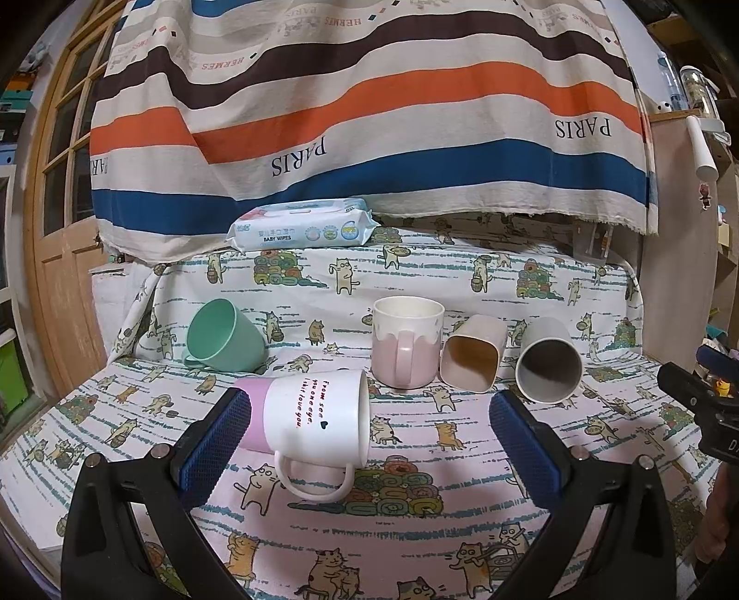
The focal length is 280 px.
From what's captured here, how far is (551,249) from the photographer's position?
47.1 cm

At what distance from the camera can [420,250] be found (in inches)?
15.38

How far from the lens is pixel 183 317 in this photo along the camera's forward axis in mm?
397

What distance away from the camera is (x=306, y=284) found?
39.3 centimetres

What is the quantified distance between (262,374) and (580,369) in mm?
402

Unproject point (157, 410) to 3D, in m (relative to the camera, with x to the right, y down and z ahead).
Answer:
(-0.243, 0.117, 0.244)

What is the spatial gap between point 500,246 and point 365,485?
435mm

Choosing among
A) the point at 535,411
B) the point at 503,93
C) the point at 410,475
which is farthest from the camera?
the point at 503,93

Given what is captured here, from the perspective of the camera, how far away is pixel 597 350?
0.424 m

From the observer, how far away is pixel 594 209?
1.108 feet

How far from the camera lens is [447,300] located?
39.9 centimetres

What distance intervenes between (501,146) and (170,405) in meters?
0.549

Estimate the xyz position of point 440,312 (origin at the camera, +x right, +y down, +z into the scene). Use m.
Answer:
(0.078, 0.004, 0.303)

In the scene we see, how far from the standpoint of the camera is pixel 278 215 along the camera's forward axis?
1.227ft

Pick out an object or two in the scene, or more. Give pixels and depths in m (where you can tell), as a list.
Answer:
- striped hanging cloth (369, 115): 0.373 m
- wooden door (51, 231)
- green cup (222, 339)
- cat-print cloth (415, 530): 0.146 m
- grey mug (547, 362): 0.334 m
- beige square cup (471, 352): 0.366 m

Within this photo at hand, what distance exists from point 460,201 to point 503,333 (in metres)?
0.217

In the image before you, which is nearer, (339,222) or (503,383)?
(503,383)

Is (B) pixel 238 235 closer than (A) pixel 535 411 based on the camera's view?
No
